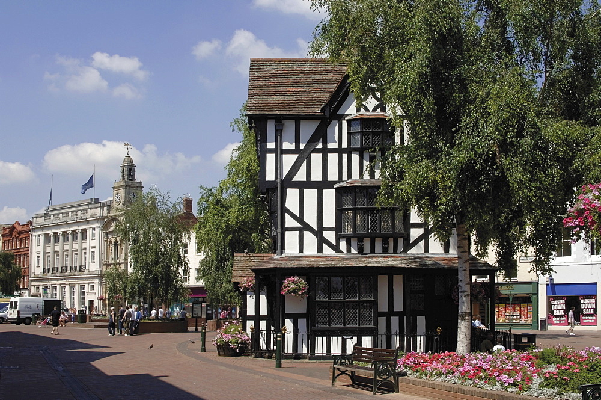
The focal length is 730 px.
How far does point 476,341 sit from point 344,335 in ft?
13.9

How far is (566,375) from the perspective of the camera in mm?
11859

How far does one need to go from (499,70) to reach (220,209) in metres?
23.3

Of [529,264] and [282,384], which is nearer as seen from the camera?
[282,384]

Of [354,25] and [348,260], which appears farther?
[348,260]

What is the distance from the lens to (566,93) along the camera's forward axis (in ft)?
60.4

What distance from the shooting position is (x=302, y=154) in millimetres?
23859

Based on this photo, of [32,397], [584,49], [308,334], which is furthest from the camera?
[308,334]

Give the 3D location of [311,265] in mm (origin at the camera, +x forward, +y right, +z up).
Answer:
(22031, 318, -1981)

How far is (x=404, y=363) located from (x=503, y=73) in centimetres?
703

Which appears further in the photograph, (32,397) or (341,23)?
(341,23)

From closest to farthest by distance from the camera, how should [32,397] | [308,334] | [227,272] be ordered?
[32,397]
[308,334]
[227,272]

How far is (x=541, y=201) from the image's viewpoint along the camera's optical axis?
646 inches

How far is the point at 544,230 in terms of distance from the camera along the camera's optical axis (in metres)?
17.7

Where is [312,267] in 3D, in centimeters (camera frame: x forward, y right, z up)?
(2198, 37, -203)

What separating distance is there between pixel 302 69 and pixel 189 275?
5414 cm

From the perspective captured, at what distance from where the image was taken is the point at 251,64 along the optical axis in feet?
85.3

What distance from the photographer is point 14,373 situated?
19.6m

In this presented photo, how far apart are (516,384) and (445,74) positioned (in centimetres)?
788

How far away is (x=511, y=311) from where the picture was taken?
44.7m

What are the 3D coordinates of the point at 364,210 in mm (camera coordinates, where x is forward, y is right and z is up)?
(23250, 2043, -326)

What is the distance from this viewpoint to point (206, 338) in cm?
3619

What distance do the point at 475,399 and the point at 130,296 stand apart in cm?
3711
